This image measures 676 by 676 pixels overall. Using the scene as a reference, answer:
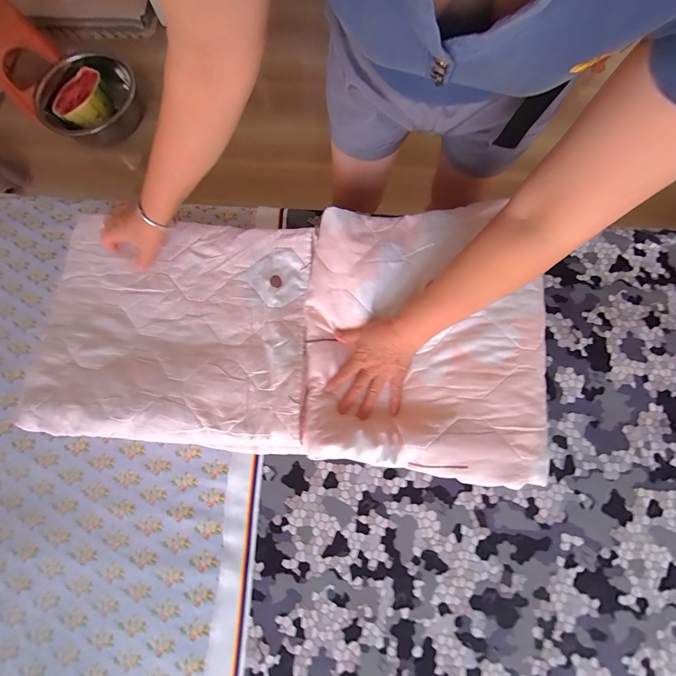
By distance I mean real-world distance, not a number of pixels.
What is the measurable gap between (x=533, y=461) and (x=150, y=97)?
5.884 ft

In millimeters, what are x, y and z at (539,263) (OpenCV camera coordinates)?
(194, -71, 285)

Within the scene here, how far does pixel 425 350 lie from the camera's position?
0.41 m

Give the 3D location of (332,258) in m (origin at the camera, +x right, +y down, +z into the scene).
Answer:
(-0.008, -0.117, 0.436)

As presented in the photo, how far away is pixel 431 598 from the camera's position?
42.2cm

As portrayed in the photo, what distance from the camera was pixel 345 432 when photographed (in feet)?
1.31

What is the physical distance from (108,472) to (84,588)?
0.516ft

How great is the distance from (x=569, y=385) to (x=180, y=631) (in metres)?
0.68

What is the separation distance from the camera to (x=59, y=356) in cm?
43.2

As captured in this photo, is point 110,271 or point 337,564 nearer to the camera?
point 337,564

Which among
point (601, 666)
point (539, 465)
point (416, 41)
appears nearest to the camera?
point (416, 41)

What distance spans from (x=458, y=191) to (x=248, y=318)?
20.90 inches

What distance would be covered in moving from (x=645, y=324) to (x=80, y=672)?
1.00 meters

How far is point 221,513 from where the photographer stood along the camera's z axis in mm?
445

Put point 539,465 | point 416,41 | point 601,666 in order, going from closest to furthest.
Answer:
point 416,41 → point 539,465 → point 601,666

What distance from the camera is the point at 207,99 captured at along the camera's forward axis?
29.1 cm

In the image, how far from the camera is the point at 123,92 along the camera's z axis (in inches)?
49.63

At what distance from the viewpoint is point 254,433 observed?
1.327 feet

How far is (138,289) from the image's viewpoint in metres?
0.47

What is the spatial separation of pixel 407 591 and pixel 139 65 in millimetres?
1919

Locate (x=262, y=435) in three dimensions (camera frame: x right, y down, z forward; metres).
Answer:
(-0.102, 0.133, 0.402)

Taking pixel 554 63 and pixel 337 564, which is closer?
pixel 554 63

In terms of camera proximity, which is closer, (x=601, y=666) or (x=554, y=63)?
(x=554, y=63)
